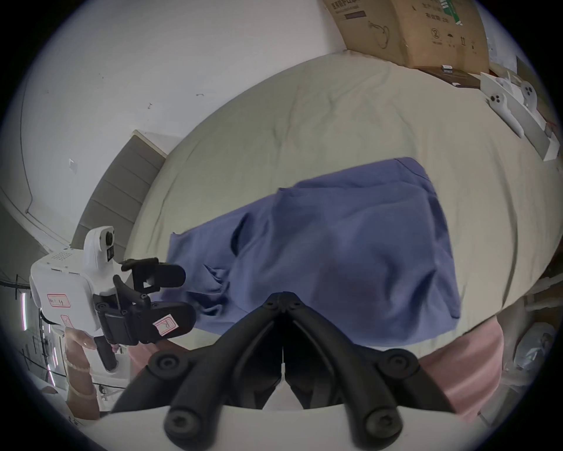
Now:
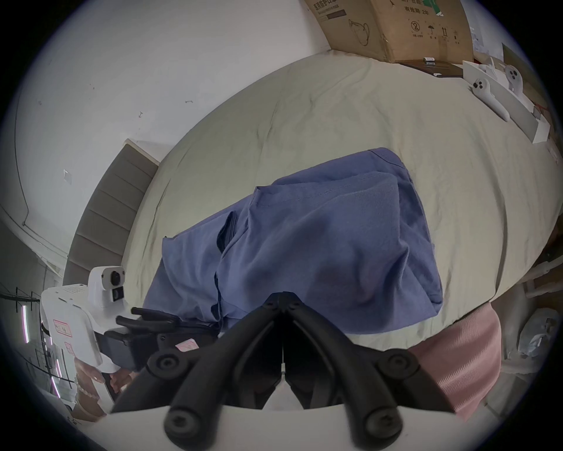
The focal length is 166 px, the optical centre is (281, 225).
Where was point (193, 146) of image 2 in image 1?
[204, 140]
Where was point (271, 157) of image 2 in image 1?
[290, 157]
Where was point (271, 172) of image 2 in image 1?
[290, 173]
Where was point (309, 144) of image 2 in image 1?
[331, 146]
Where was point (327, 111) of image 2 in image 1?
[348, 113]
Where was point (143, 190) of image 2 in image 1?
[150, 182]
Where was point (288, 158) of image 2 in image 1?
[309, 159]
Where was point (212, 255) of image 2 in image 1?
[223, 256]
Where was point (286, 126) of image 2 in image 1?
[306, 126]
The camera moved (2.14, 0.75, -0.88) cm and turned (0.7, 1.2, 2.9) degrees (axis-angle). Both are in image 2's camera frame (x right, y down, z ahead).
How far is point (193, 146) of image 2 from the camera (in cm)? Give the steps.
In image 1: (204, 140)
Lens distortion: too large to triangulate
Estimated depth ≈ 59.6 cm
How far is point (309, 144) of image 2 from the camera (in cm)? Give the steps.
In image 1: (331, 146)
Lens distortion: too large to triangulate
Estimated depth ≈ 24.5 cm
